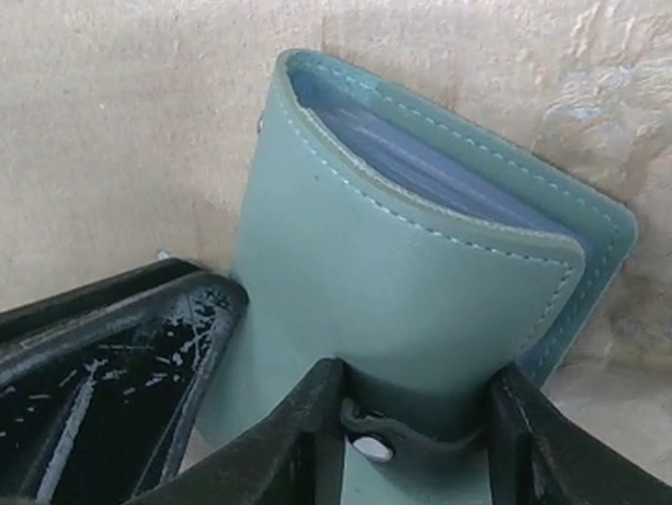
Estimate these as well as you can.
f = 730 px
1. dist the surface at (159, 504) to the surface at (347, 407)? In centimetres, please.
~7.6 cm
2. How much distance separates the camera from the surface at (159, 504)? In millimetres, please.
~79 mm
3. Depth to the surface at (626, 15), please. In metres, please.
~0.122 m
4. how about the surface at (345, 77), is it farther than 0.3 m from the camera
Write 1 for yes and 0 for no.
0
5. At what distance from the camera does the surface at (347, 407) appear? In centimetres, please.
~15.2 cm
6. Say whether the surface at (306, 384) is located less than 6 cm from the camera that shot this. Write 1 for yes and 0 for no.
0
